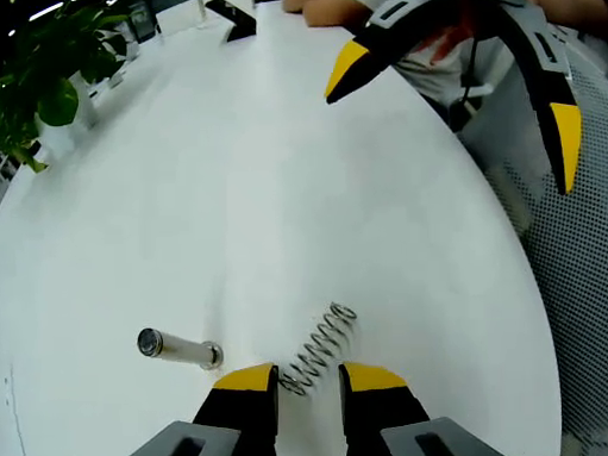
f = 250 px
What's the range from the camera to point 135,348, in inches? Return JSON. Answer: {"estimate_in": 5.1}
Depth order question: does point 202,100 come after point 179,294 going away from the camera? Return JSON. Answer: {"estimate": true}
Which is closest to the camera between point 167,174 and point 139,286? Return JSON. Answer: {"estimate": "point 139,286"}
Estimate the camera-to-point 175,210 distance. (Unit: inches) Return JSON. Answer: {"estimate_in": 7.4}
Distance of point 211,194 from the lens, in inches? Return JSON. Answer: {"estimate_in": 7.5}
